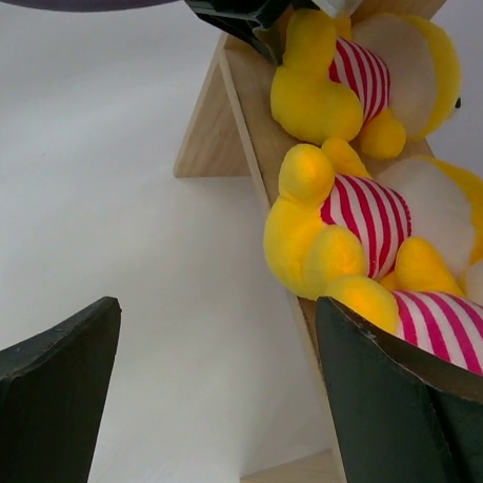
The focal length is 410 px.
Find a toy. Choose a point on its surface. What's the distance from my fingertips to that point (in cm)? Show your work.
Where the fingertips would meet: at (216, 304), depth ≈ 14.9 cm
Toy: at (378, 81), depth ≈ 31.7 cm
Ahead = object depth − fingertip depth = 31.7 − 14.9 = 16.8 cm
Right of the fingertips ≈ 12.1 cm
Down from the fingertips ≈ -15.0 cm
Total distance = √(ahead² + right² + down²) = √(16.8² + 12.1² + (-15.0)²) = 25.6 cm
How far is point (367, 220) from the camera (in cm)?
25.3
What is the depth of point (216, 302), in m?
0.498
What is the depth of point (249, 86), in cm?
36.0
